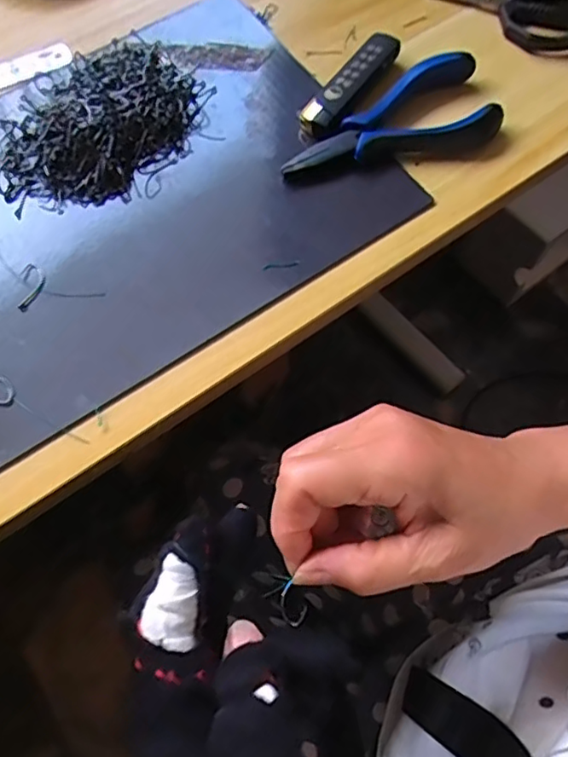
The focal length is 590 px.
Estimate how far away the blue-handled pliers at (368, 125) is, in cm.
31.8
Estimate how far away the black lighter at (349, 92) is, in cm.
32.9
